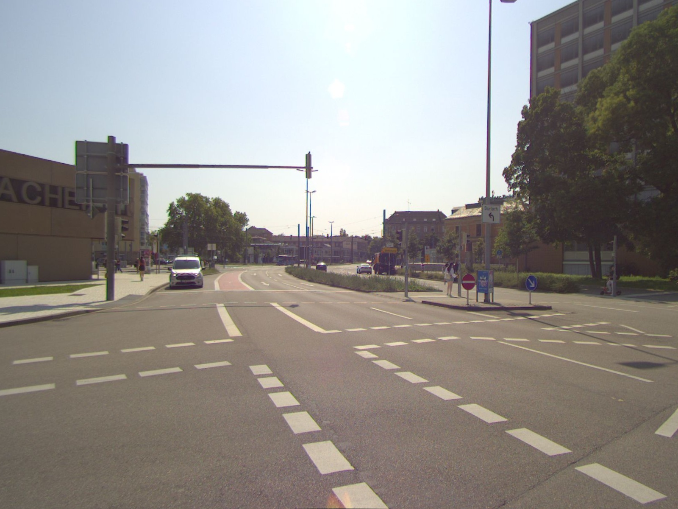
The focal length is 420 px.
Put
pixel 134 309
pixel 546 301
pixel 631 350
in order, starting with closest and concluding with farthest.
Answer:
1. pixel 631 350
2. pixel 134 309
3. pixel 546 301

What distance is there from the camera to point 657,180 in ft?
91.8

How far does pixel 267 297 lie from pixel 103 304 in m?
5.43

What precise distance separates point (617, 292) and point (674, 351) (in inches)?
783

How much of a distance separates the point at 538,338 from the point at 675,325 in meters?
5.57

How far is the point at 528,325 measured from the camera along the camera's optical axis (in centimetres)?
1033

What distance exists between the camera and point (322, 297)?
54.6ft

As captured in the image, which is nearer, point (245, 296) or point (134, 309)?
point (134, 309)

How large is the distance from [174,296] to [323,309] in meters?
7.29

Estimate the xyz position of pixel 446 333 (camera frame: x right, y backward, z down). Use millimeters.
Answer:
(2279, -8805, 1603)

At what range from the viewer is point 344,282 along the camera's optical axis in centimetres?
2701

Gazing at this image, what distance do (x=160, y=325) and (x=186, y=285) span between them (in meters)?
14.7

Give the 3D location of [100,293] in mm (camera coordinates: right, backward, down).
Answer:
(-9868, -17379, 1558)

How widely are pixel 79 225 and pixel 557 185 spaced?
35.4 m

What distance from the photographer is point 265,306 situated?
1316cm

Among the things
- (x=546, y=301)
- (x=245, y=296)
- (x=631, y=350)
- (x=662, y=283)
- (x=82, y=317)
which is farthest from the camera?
(x=662, y=283)

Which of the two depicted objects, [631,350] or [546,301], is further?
[546,301]

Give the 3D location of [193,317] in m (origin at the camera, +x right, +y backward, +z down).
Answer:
(-3.66, -10.52, 1.51)

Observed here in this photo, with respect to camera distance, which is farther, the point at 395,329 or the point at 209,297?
the point at 209,297

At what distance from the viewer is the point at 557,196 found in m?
31.7

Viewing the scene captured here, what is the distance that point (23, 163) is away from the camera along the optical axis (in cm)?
2584

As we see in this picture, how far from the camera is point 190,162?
17393mm

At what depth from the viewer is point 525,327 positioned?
1010 centimetres
